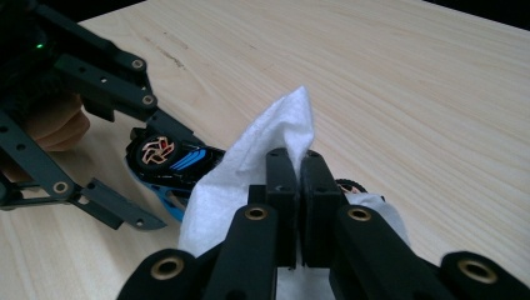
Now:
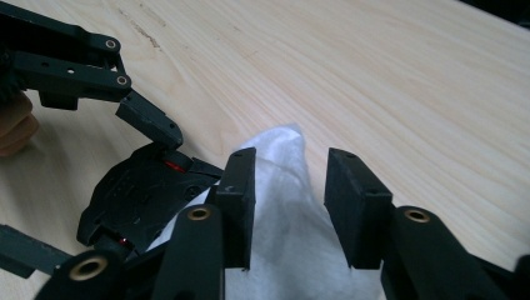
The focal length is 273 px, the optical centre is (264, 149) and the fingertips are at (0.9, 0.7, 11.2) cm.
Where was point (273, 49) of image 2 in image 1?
[287, 62]
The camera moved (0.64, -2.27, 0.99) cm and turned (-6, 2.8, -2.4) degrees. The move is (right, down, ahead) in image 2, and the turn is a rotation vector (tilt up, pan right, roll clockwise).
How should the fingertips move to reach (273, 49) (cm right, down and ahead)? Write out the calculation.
Same point in image 1: (287, 62)
Lens distortion: small
With the camera's turn undone = (287, 62) rotated by (6, -2.8, 2.4) degrees = (279, 30)
Shift in y = 30 - 49 = -19 px
Pixels from centre = 30 - 149 = -119 px
Depth = (focal length * move down - pixels from centre * move ahead) / shift = (273 * (-2.27) - (-119) * 0.99) / (-19) = (-619.71 - (-117.81)) / (-19) = -501.9 / (-19) = 26.4 cm
Right of the camera = (x - centre x) * depth / focal length = (273 - 264) * 26.4 / 273 = 0.9 cm
Down from the camera = (y - centre y) * depth / focal length = (49 - 149) * 26.4 / 273 = -9.7 cm
Offset = (right, down, depth) - fingertips = (0.9, -9.7, 26.4) - (0.9, 0.7, 11.2) = (0.0, -10.4, 15.2) cm
Between the fingers? no
